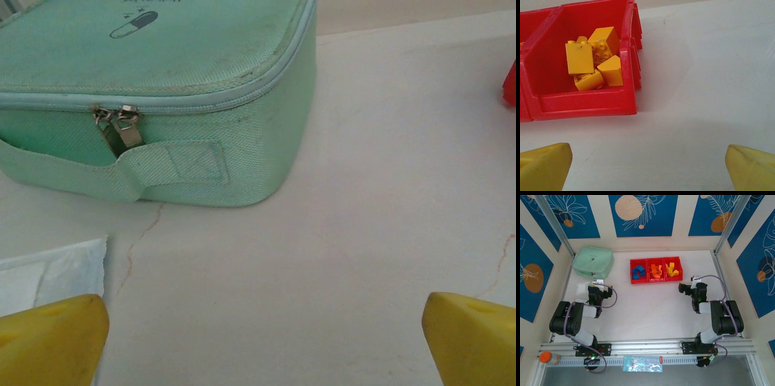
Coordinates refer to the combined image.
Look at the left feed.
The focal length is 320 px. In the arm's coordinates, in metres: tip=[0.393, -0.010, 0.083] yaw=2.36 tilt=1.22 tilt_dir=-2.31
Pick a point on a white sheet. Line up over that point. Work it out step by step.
White sheet: pixel (49, 270)
Where the gripper would land: (280, 375)
Error right in the image ≈ -0.140 m
Error up in the image ≈ 0.061 m
Image right, in the arm's axes = (cos(yaw), sin(yaw)) = (cos(2.36), sin(2.36)) = (-0.710, 0.704)
Image up, in the arm's axes = (-sin(yaw), cos(yaw)) = (-0.704, -0.710)
Move = error right × image right + error up × image up = -0.140 × (-0.710, 0.704) + 0.061 × (-0.704, -0.710) = (0.056, -0.142) m
Target = tip + move = (0.393, -0.010) + (0.056, -0.142) = (0.449, -0.152) m
Length of the move = √(0.056² + (-0.142)²) = 0.153 m
Lined up before moving (within 0.02 m)? 0.153 ≥ 0.02, so no
